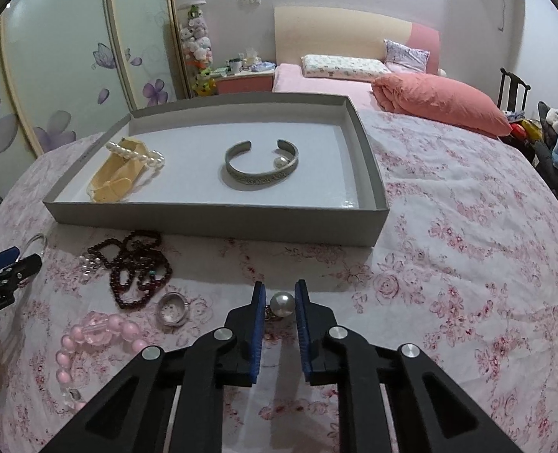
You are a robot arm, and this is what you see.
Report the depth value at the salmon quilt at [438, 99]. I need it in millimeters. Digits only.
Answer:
760
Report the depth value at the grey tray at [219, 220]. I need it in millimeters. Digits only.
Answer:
142
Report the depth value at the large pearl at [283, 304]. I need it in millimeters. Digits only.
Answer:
117
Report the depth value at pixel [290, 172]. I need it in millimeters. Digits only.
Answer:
203
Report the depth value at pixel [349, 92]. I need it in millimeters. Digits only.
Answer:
1203
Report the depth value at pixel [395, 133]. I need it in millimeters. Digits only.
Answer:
260
